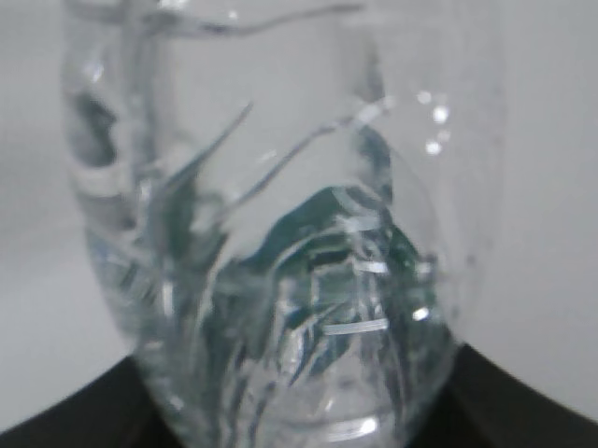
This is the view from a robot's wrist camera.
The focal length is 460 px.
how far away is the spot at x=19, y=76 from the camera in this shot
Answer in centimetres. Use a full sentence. The distance between the lens and the spot at x=19, y=76 is 25.4 centimeters.
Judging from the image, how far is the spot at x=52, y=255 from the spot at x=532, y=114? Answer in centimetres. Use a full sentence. Taking depth into account, the spot at x=52, y=255 and the spot at x=532, y=114 are 33.2 centimeters apart.
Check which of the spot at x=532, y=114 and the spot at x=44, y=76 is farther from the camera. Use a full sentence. When the spot at x=532, y=114 and the spot at x=44, y=76 are compared by camera distance, the farther is the spot at x=532, y=114.
